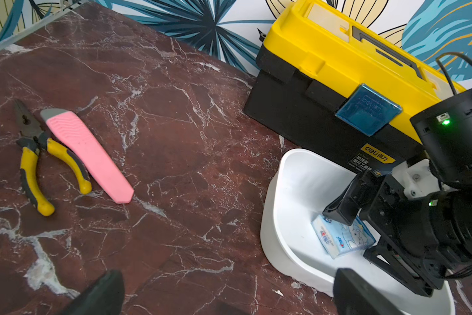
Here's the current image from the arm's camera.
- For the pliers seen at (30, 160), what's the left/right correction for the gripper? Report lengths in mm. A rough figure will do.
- Left 219 millimetres
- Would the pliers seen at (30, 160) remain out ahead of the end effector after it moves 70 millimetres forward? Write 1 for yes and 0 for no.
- 1
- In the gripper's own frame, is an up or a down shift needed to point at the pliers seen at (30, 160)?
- Down
